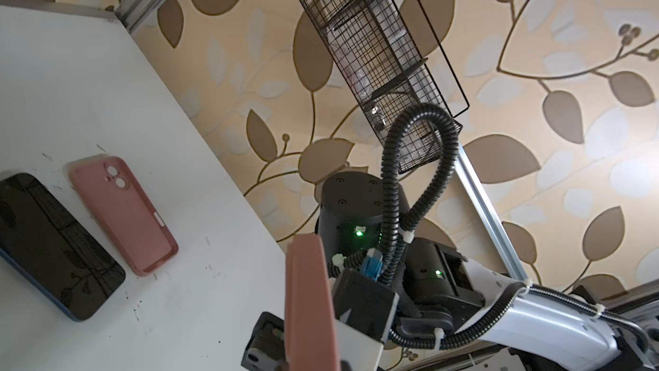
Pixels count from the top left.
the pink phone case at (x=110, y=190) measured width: 7.2 centimetres.
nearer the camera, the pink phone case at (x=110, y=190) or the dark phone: The dark phone.
